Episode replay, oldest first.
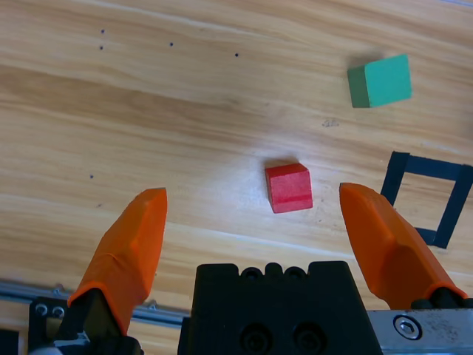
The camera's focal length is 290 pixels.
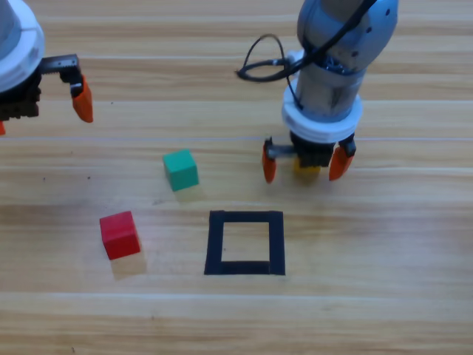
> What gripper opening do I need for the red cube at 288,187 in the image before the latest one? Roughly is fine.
4 cm
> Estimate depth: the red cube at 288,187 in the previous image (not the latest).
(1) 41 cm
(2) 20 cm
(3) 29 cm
3
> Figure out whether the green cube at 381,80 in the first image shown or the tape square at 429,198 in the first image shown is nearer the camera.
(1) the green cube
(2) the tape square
1
